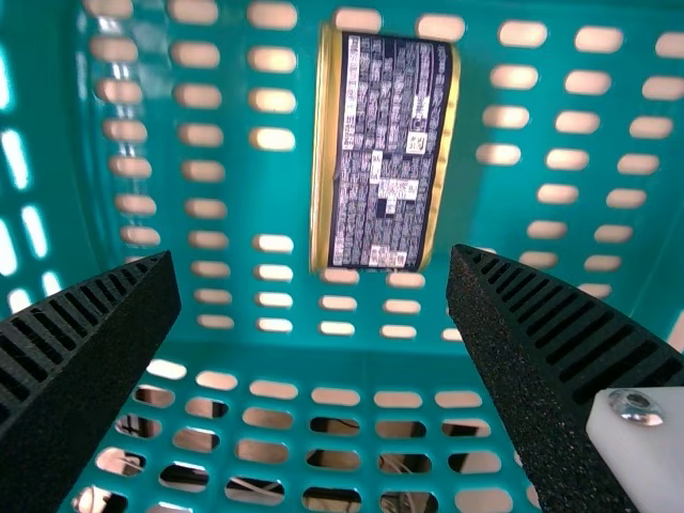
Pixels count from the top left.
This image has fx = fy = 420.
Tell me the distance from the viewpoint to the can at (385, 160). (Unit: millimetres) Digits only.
155
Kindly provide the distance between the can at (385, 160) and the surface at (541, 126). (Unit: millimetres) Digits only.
96
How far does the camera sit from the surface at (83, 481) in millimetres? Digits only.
180
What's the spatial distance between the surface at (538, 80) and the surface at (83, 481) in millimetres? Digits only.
271
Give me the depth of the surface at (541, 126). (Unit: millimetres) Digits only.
200
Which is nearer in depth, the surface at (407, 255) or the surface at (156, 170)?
surface at (407, 255)
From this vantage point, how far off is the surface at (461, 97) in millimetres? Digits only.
195
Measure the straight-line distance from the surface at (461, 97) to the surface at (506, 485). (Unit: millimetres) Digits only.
180
